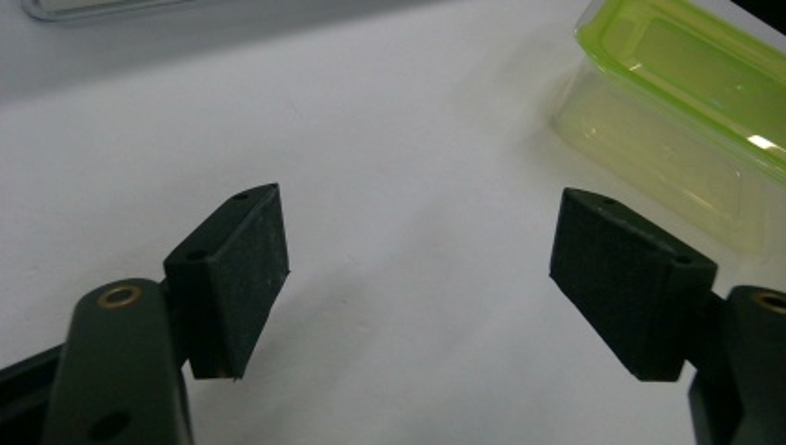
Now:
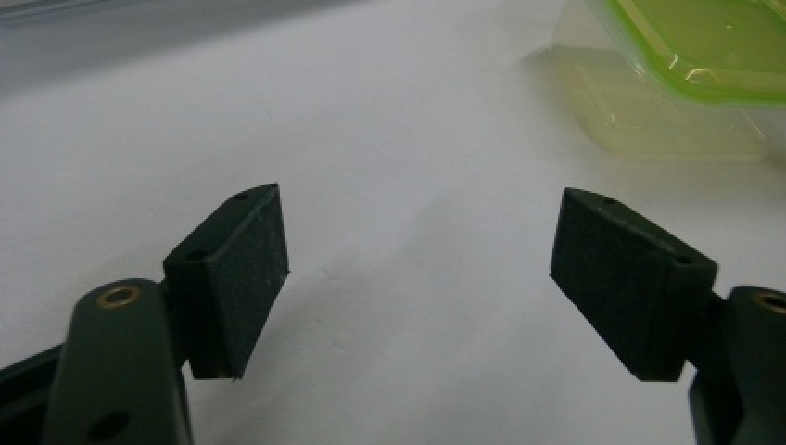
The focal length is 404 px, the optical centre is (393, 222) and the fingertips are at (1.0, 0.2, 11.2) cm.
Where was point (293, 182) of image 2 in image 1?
[296, 186]
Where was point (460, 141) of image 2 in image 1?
[464, 155]
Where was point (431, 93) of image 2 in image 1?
[437, 111]
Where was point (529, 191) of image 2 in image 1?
[530, 203]
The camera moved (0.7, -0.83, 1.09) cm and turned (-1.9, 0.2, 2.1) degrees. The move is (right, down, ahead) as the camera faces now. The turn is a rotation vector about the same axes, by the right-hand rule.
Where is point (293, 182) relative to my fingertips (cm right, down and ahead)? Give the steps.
Same point in image 1: (296, 186)
Lens distortion: small
Corrected for the turn = (296, 186) rotated by (1.9, -0.2, -2.1) degrees = (293, 176)
Parallax in y = 176 − 182 = -6 px, too small to triangulate
Estimated depth ≈ 14.7 cm
Right of the camera = (x − centre x) × depth ÷ focal length = (293 − 393) × 14.7 ÷ 404 = -3.6 cm
Down from the camera = (y − centre y) × depth ÷ focal length = (182 − 222) × 14.7 ÷ 404 = -1.5 cm
Offset = (right, down, depth) − fingertips = (-3.6, -1.5, 14.7) − (1.0, 0.2, 11.2) = (-4.6, -1.7, 3.5) cm
Between the fingers? no
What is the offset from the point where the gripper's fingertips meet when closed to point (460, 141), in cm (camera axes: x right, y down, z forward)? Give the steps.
Same point in image 1: (464, 155)
Lens distortion: small
Corrected for the turn = (464, 155) rotated by (1.9, -0.2, -2.1) degrees = (460, 139)
Parallax in y = 139 − 141 = -2 px, too small to triangulate
Estimated depth ≈ 17.9 cm
Right of the camera = (x − centre x) × depth ÷ focal length = (460 − 393) × 17.9 ÷ 404 = 3.0 cm
Down from the camera = (y − centre y) × depth ÷ focal length = (141 − 222) × 17.9 ÷ 404 = -3.6 cm
Offset = (right, down, depth) − fingertips = (3.0, -3.6, 17.9) − (1.0, 0.2, 11.2) = (2.0, -3.8, 6.7) cm
Between the fingers? no
